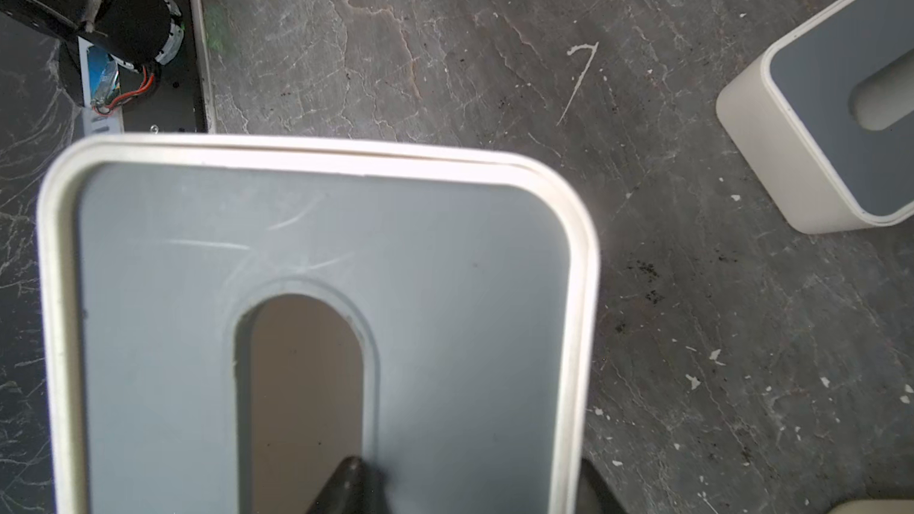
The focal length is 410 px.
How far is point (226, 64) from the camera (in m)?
0.36
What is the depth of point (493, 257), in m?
0.08
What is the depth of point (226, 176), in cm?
8.3
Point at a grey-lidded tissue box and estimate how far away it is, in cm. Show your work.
Position in the image: (319, 259)
Edge pixels: (47, 370), (588, 370)
Size in pixels = 588 - 47 = 541 px
Actual size ~ 11.9 cm
Distance from the camera = focal length * actual size / size in pixels = 410 * 11.9 / 541 = 9.0 cm
